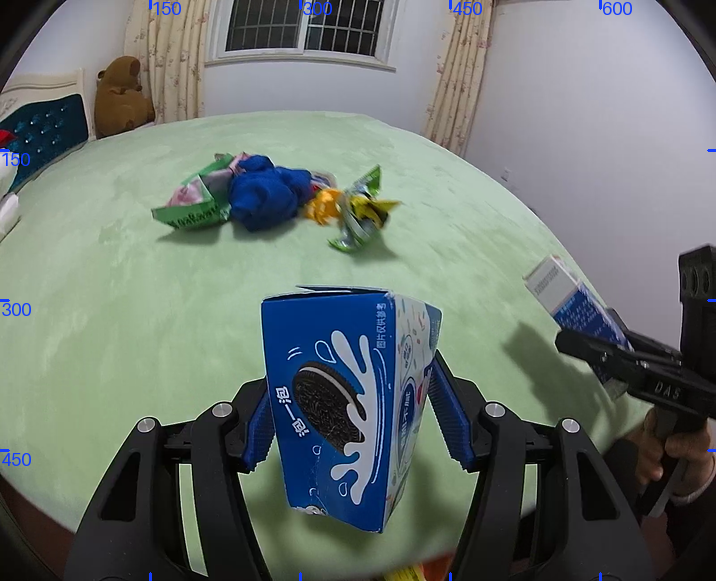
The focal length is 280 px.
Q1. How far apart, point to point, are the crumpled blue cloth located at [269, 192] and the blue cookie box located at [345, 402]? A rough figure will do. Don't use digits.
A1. Twenty-five centimetres.

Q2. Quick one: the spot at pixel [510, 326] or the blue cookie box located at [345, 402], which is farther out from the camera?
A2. The spot at pixel [510, 326].

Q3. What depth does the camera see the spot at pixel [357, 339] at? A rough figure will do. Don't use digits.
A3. Seven centimetres.

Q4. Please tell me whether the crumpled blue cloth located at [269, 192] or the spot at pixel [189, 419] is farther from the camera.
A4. The crumpled blue cloth located at [269, 192].

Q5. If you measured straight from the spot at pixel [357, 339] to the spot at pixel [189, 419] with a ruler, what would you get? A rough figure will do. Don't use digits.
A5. Fourteen centimetres.

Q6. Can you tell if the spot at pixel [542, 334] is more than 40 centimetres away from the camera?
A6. No.

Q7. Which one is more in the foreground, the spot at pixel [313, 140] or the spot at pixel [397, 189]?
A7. The spot at pixel [397, 189].

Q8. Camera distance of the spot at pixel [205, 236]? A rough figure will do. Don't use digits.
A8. Twenty-eight centimetres.

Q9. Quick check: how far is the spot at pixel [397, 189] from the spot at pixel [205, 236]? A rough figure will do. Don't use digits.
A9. Thirty-two centimetres.

